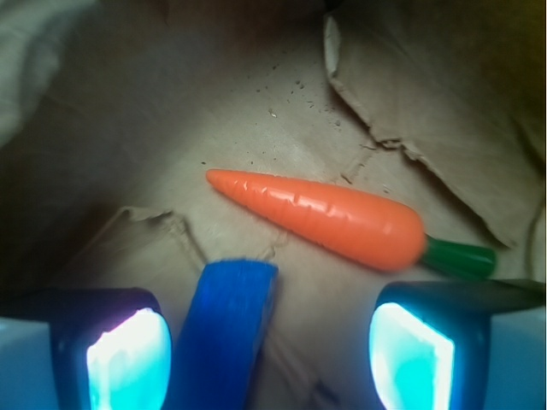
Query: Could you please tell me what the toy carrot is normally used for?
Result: Pretend play
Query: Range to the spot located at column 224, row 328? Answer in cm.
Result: The depth is 9 centimeters.
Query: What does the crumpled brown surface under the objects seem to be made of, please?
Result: Paper
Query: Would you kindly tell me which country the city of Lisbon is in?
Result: Lisbon is in Portugal.
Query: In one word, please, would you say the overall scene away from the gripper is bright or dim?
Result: Dim
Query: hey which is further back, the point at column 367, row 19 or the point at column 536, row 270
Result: The point at column 367, row 19, it's more distant.
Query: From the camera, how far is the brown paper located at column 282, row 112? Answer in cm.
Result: The brown paper located at column 282, row 112 sits about 14 centimeters away.
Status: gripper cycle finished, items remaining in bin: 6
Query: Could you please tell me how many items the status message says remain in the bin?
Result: 6 items
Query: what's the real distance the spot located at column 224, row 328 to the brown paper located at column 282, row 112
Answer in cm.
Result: My estimate is 10 centimeters.
